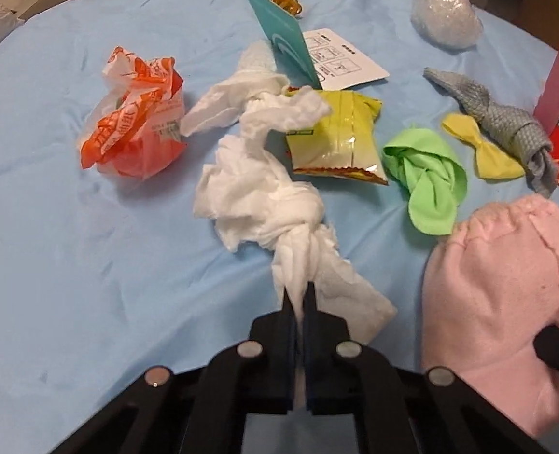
Prompt: Q: distance between the orange plastic bag @ <133, 121> and the yellow bow @ <486, 145> in cm? Leave out the unit.
Response: 21.4

Prompt: So how far away from us is the green cloth @ <428, 175> in this picture in cm? Leave out the unit.
Response: 13.7

Prompt: Find the real distance, not the image one, between the long knotted white tissue @ <248, 189> and the pink cap @ <516, 290>. Give it in cm. Leave out the unit.
Response: 11.6

Prompt: Checking: how far is the yellow snack packet @ <336, 137> from the grey knit rag @ <510, 126> in cm? Leave out the unit.
Response: 13.8

Prompt: Let me check the distance from point <116, 4> to the green cloth @ <428, 175>. Give it in cm. Leave out the unit.
Response: 47.9

Prompt: What is the range offset of the yellow bow @ <486, 145> behind the pink cap @ <516, 290> in cm? Leave out the unit.
Response: 8.3

Prompt: Estimate the camera's range to the grey knit rag @ <510, 126>. Give it in cm. Leave out the unit.
Response: 15.4

